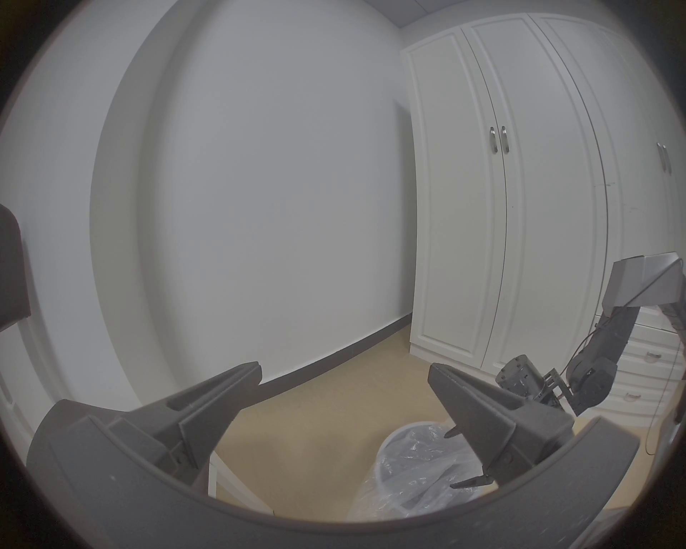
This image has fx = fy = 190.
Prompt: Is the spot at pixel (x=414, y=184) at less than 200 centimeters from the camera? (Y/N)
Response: Y

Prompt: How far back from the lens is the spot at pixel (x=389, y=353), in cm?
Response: 100.9 centimeters

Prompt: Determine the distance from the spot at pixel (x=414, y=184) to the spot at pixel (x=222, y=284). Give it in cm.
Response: 124.9 centimeters

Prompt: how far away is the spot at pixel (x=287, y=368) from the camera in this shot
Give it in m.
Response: 0.735 meters

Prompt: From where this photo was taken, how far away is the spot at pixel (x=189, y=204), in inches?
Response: 17.2 inches

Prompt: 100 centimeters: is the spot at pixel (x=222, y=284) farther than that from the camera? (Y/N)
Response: N

